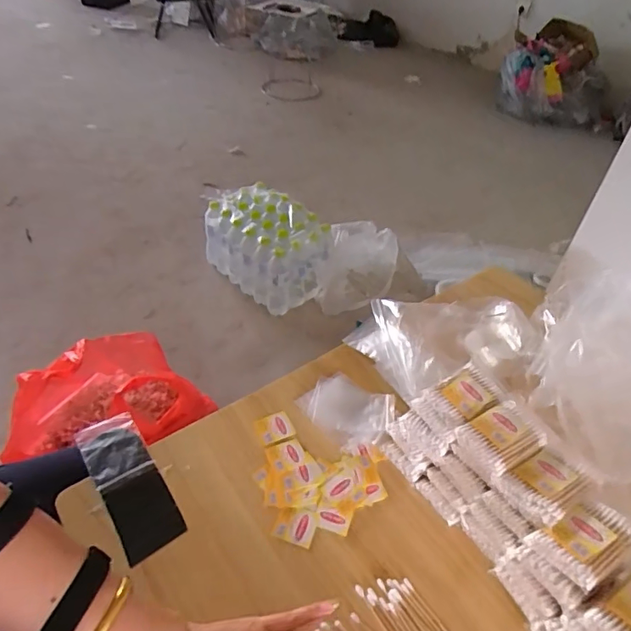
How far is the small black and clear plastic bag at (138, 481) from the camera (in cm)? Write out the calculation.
Endpoints: (100, 422), (158, 551)
Real span ≈ 16.1 cm
Span in the image = √((158 - 100)² + (551 - 422)²) = 141 px
Focal length ≈ 490 px
Distance = focal length × real span / span in the image = 490 × 16.1 / 141 = 56.0 cm
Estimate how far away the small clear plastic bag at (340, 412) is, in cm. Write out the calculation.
Endpoints: (318, 380), (385, 433)
Real span ≈ 11.1 cm
Span in the image = √((385 - 318)² + (433 - 380)²) = 85 px
Distance = focal length × real span / span in the image = 490 × 11.1 / 85 = 64.0 cm
